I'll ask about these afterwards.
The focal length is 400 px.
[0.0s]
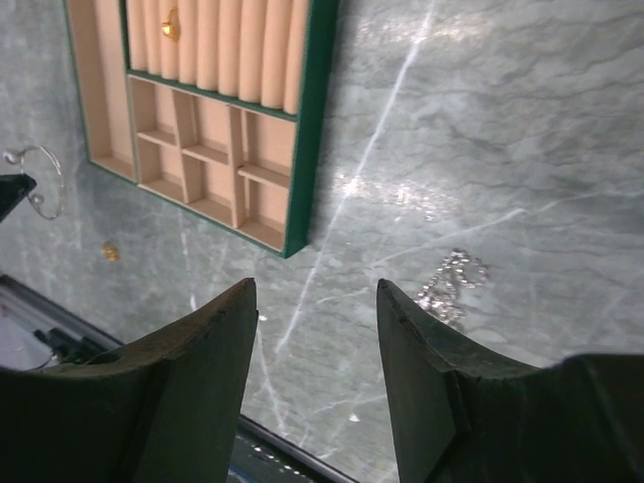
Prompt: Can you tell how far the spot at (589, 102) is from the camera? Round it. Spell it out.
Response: sixteen centimetres

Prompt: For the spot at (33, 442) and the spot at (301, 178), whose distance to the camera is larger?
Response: the spot at (301, 178)

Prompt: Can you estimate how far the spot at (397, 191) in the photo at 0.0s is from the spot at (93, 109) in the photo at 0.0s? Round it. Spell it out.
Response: twenty-six centimetres

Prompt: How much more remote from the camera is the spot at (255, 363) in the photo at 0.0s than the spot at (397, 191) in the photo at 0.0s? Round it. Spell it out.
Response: thirteen centimetres

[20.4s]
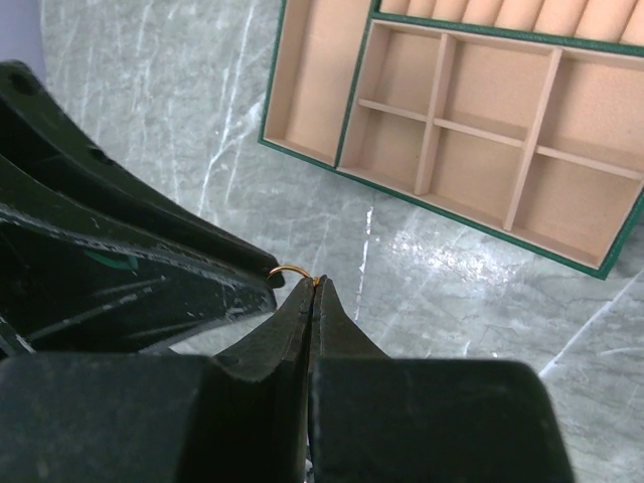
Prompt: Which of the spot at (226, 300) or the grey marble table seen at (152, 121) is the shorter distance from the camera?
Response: the spot at (226, 300)

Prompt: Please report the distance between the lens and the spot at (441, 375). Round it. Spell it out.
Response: three centimetres

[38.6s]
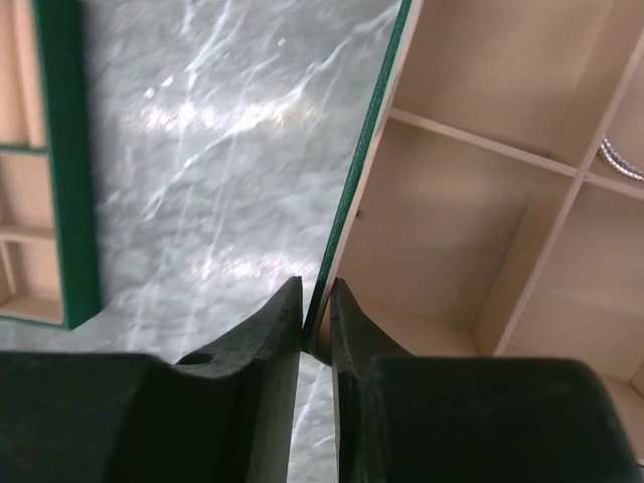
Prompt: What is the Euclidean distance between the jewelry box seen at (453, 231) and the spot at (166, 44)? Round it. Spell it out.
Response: fifteen centimetres

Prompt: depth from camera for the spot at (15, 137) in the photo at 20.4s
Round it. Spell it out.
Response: thirteen centimetres

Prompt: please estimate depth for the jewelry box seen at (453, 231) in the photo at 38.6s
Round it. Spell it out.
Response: eighteen centimetres

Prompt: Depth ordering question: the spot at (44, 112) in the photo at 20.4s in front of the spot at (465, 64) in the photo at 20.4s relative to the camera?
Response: yes

